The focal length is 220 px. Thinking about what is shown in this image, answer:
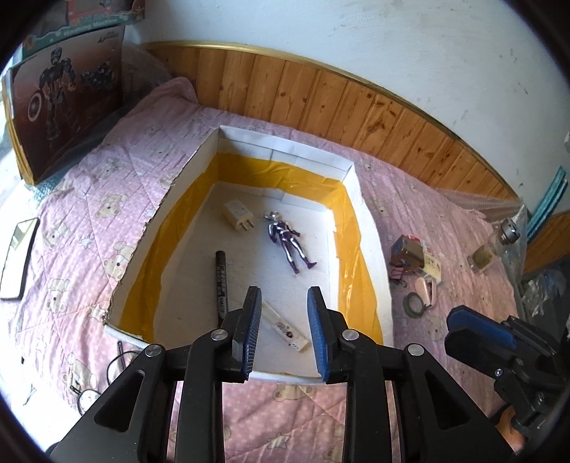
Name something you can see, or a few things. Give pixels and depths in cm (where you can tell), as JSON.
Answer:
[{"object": "white cardboard box", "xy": [285, 149], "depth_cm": 32.1}, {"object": "black marker", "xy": [220, 281], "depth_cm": 26.5}, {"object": "bottle", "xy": [495, 245]}, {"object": "white charger", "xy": [236, 215], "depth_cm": 32.8}]

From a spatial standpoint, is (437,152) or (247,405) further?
(437,152)

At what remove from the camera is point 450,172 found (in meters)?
0.61

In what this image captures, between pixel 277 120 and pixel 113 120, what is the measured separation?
535mm

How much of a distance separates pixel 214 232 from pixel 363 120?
55.0 cm

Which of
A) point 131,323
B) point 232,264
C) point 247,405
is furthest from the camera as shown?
point 232,264

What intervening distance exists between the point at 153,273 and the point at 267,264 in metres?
0.16

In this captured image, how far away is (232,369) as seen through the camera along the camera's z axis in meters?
0.06

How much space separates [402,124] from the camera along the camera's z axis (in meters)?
0.54

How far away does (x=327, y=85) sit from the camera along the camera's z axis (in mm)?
512

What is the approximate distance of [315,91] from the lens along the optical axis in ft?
1.75

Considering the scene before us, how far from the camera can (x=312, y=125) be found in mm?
618

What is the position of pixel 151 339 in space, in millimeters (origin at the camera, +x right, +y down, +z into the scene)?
(-144, 114, 192)

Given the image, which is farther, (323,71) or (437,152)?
(437,152)

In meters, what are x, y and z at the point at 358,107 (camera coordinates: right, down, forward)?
(0.225, -0.380, 0.543)

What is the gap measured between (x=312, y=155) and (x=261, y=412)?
357mm

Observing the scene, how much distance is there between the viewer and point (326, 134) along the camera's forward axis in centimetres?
63.1

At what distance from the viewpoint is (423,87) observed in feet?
1.43
